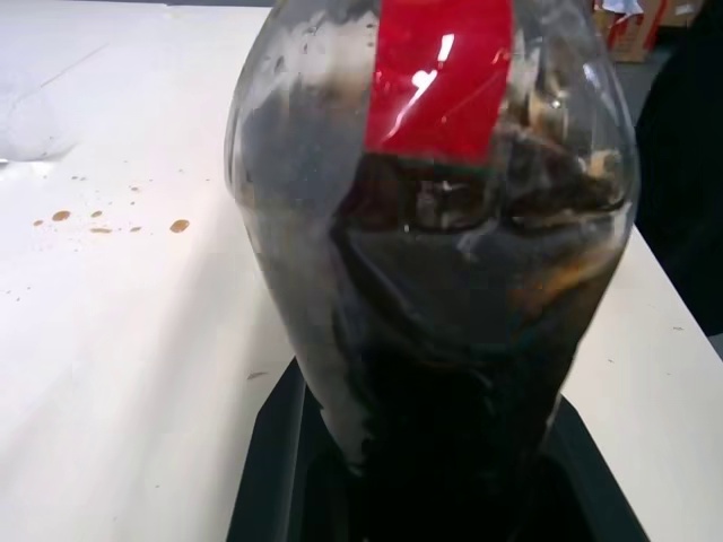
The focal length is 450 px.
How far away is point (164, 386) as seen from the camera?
0.537 ft

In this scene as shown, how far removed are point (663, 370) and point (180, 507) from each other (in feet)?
0.611

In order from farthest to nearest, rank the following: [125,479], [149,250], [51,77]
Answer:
[51,77]
[149,250]
[125,479]

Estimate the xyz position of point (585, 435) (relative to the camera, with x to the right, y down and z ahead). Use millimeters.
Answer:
(35, 26, 70)

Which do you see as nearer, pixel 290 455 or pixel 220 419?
pixel 290 455

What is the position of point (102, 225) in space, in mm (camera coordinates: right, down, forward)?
(-138, -25, 232)

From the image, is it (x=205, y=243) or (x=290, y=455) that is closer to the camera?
(x=290, y=455)

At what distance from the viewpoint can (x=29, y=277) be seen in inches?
8.05

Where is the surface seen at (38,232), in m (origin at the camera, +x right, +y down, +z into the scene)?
(-0.169, -0.021, 0.229)

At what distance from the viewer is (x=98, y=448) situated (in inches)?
5.76

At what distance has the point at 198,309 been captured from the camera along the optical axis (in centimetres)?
19.0

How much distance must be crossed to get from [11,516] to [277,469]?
5.01 inches

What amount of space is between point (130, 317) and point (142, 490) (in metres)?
0.075

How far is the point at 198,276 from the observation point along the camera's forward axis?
0.673ft

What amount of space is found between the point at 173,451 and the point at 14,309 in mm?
107

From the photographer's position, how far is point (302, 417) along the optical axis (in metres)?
0.067

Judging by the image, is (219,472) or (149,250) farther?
(149,250)

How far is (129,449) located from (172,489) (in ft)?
0.071

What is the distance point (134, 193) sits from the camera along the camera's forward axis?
0.254 meters

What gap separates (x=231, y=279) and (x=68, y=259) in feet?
0.274

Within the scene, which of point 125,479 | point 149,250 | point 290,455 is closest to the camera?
point 290,455

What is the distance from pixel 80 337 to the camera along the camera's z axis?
0.178 metres

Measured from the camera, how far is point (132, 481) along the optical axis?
0.139m
